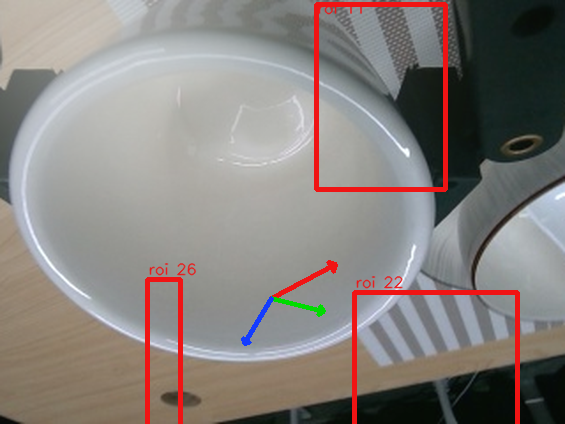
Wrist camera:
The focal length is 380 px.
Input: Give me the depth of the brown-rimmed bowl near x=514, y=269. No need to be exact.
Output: 208 mm.
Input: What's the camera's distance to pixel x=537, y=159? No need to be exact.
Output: 156 mm.
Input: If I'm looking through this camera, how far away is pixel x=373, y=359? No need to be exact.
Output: 395 mm.
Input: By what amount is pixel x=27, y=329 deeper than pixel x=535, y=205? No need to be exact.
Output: 161 mm.
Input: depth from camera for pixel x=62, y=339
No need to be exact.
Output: 374 mm.
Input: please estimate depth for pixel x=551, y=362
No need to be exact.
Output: 1714 mm.
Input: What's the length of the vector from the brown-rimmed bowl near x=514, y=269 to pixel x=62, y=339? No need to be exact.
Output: 395 mm.
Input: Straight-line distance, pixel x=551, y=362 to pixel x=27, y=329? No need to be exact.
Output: 2057 mm.
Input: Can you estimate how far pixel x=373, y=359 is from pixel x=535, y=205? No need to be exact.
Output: 252 mm.
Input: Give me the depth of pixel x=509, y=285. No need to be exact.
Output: 204 mm.
